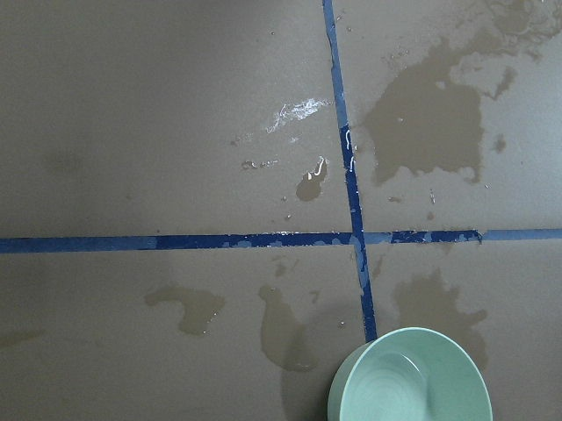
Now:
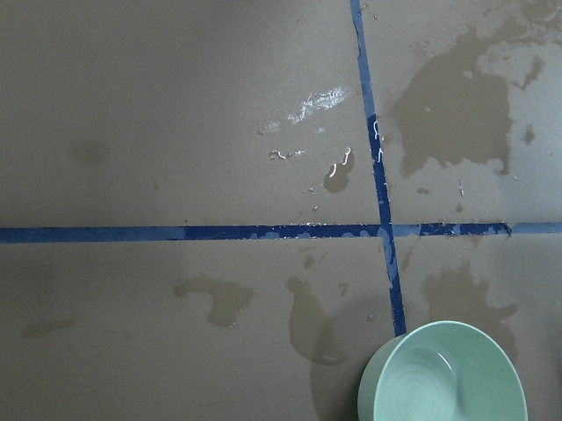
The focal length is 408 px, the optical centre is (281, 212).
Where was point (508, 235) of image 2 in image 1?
[479, 242]
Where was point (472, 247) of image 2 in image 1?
[443, 254]
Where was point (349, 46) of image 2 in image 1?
[322, 58]
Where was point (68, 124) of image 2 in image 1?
[41, 135]
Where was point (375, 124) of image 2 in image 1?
[347, 134]
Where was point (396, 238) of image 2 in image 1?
[368, 245]
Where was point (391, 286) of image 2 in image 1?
[362, 293]
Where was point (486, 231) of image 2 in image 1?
[457, 238]
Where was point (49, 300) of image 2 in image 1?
[20, 310]
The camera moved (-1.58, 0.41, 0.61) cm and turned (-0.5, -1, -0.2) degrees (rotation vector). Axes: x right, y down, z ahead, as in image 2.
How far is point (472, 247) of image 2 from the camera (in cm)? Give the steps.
Same point in image 1: (443, 254)
Lens distortion: small
With the camera's turn undone = (443, 254) rotated by (0.5, 1, 0.2) degrees = (451, 251)
Shift in x = 451 − 472 = -21 px
Pixels from centre = 451 − 281 = 170 px
Depth = (focal length × move right − pixels from centre × move ahead) ÷ shift = (408 × (-1.58) − 170 × 0.61) ÷ (-21) = (-644.64 − 103.7) ÷ (-21) = -748.34 ÷ (-21) = 35.6 cm
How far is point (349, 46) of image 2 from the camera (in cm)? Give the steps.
Same point in image 1: (322, 58)
Lens distortion: small
With the camera's turn undone = (322, 58) rotated by (0.5, 1, 0.2) degrees = (330, 54)
Shift in x = 330 − 349 = -19 px
Pixels from centre = 330 − 281 = 49 px
Depth = (focal length × move right − pixels from centre × move ahead) ÷ shift = (408 × (-1.58) − 49 × 0.61) ÷ (-19) = (-644.64 − 29.89) ÷ (-19) = -674.53 ÷ (-19) = 35.5 cm
